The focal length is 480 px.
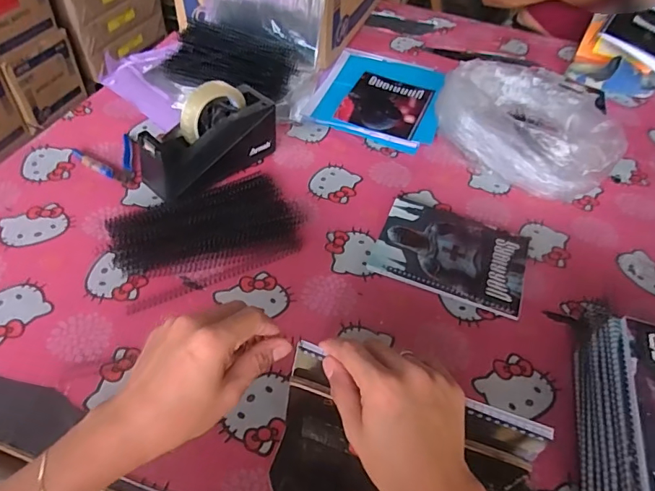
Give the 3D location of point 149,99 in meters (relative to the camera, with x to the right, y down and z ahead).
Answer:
(-0.321, -0.264, 0.859)

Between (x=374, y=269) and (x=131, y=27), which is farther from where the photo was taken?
(x=131, y=27)

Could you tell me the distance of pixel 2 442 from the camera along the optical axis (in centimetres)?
46.5

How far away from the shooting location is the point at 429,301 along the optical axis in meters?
0.61

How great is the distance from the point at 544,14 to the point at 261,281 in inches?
44.39

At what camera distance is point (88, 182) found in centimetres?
71.3

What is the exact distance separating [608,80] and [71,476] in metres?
1.16

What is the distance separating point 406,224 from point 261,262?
21.8cm

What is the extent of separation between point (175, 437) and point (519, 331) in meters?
0.44

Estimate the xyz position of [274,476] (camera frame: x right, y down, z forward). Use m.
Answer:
(-0.050, 0.218, 0.448)

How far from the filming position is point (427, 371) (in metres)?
0.34

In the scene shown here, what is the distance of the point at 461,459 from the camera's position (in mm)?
323

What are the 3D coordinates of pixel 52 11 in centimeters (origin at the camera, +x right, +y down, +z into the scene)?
(-118.4, -100.5, 204.1)

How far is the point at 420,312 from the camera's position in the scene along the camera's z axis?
598 mm

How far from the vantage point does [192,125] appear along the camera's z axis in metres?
0.68

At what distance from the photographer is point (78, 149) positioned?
76.2cm

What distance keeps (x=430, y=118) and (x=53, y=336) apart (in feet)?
2.23

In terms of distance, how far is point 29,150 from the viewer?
0.75 m

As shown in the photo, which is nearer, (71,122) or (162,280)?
(162,280)

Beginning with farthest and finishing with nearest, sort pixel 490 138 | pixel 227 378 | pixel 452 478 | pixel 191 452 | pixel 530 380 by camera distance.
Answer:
pixel 490 138 → pixel 530 380 → pixel 191 452 → pixel 227 378 → pixel 452 478

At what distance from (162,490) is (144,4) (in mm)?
2704

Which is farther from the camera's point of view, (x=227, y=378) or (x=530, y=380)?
(x=530, y=380)

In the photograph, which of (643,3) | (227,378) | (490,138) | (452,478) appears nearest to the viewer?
(452,478)
